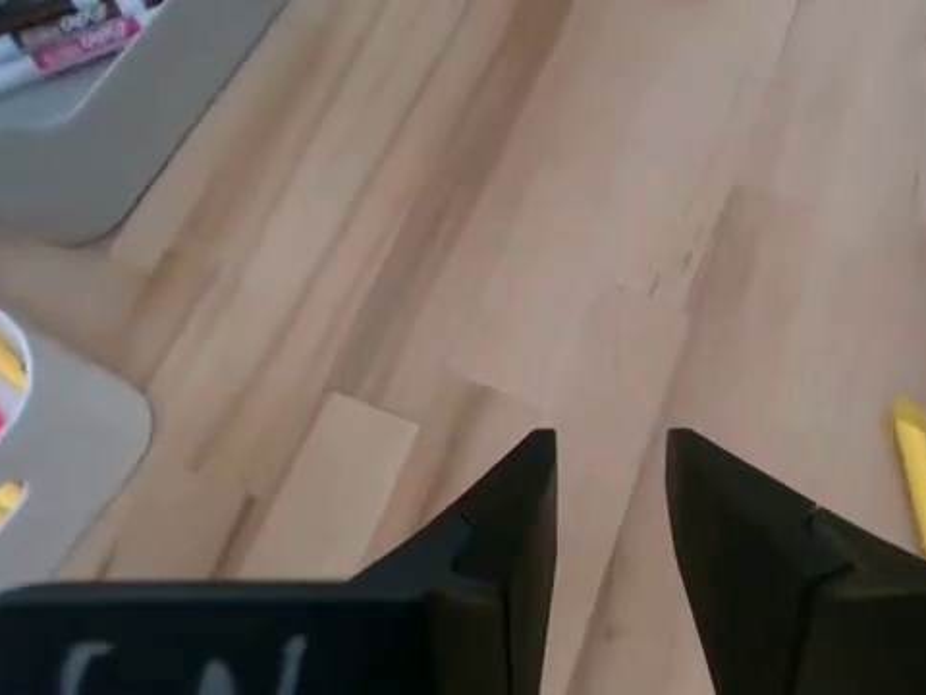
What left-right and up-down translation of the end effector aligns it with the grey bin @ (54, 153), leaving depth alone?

Left 20.0 cm; up 4.7 cm.

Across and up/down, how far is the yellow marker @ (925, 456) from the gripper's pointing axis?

Right 14.8 cm; down 7.8 cm.

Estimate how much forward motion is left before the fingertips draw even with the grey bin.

14.6 cm.

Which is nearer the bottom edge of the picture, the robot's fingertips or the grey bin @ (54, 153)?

The robot's fingertips.

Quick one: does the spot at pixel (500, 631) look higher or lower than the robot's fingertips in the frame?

Lower.

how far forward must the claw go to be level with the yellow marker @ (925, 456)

14.1 cm.

